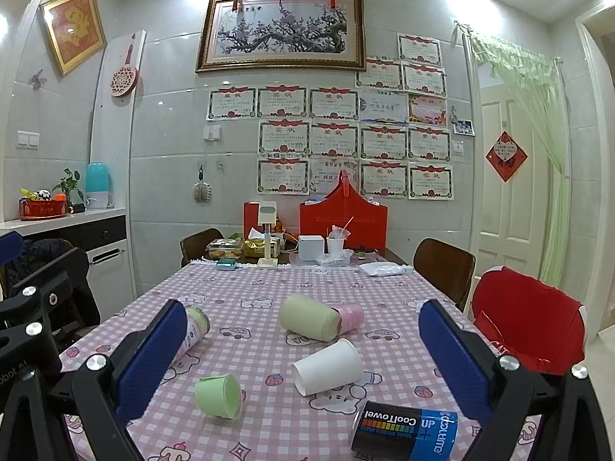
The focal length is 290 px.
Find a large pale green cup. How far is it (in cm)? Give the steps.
Pixel: (308, 317)
Endpoints: (280, 305), (338, 331)
Size in the image = √((338 − 280)² + (331 − 305)²) = 64 px
Actual size ≈ 12.2 cm
Depth = focal length × actual size / size in the image = 290 × 12.2 / 64 = 55.3 cm
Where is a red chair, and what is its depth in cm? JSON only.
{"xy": [528, 322], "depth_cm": 56.4}
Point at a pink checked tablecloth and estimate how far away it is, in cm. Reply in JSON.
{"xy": [257, 444], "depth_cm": 26.6}
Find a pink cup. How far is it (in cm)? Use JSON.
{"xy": [349, 316], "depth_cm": 54.7}
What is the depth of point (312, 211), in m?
1.34
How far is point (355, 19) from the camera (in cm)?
139.2
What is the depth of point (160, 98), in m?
1.49
